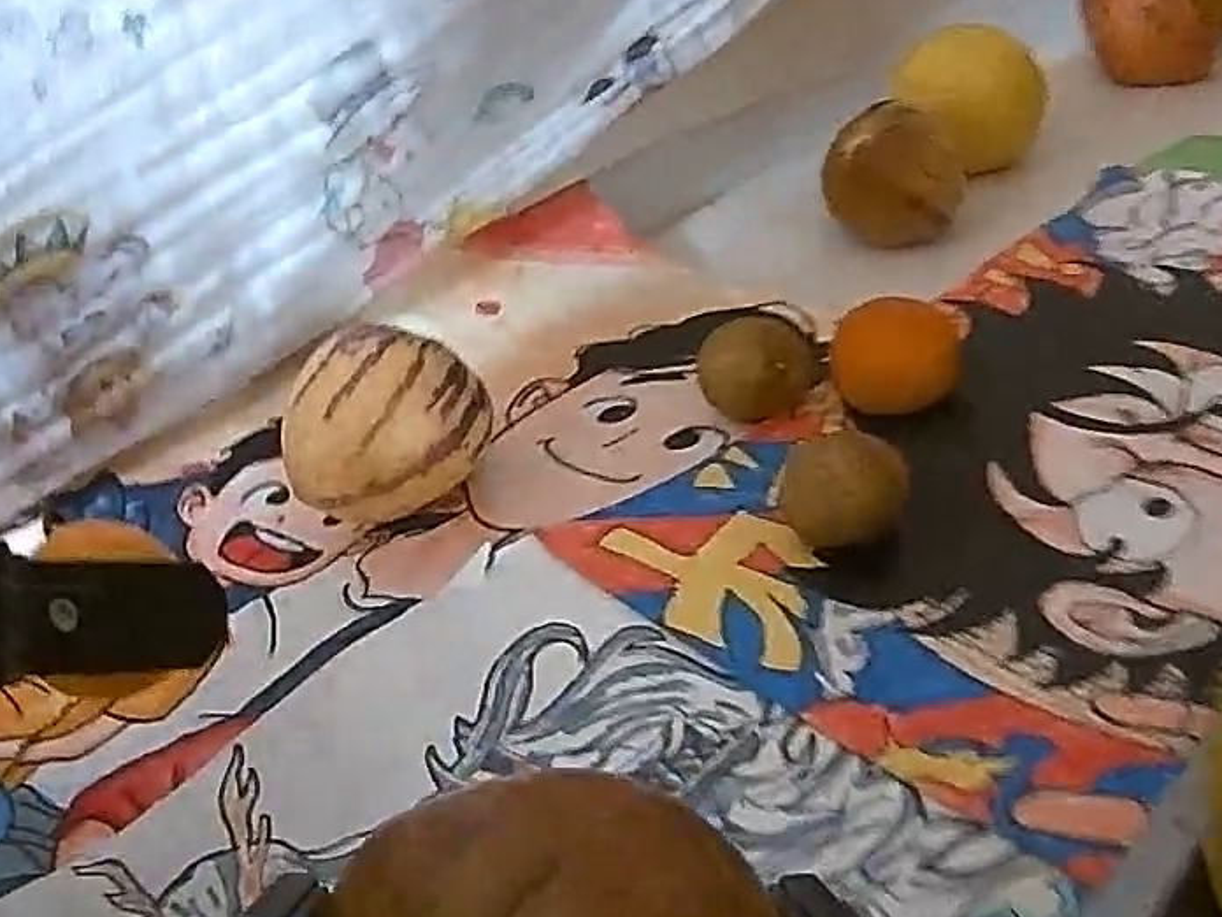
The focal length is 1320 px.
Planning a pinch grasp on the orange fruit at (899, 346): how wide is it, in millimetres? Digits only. 32
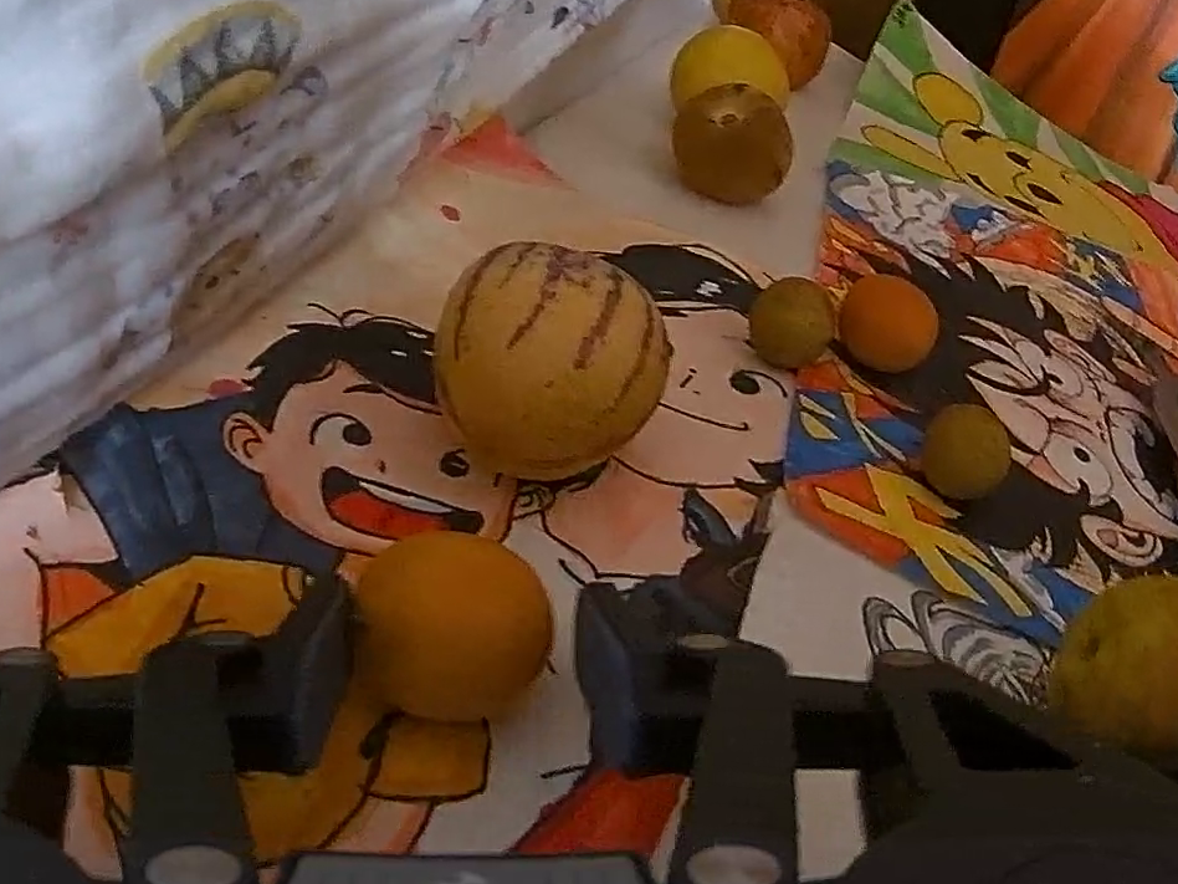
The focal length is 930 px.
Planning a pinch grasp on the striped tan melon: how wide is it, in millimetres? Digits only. 50
